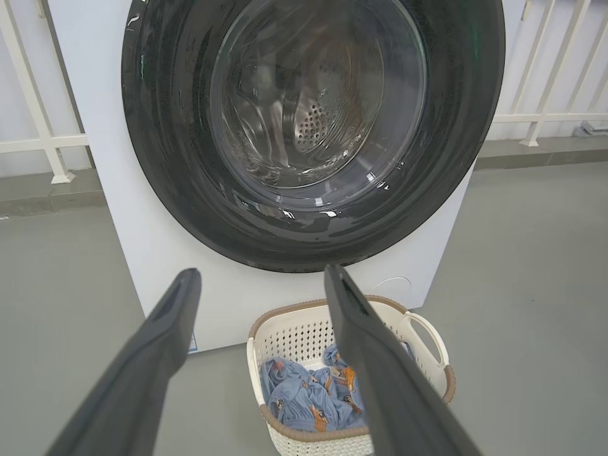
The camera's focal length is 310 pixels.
- Point (467, 52) is it farther from camera than point (303, 406)?
- No
- The door at (475, 126) is it farther from camera than point (373, 273)?
- No
- Point (425, 73) is it farther from camera than point (357, 215)?
- No
- Is point (263, 320) less than 40 cm away from where the picture was taken?
- No
- Find the distance between point (398, 229) and the camera. (in cm)
- 50.5 cm
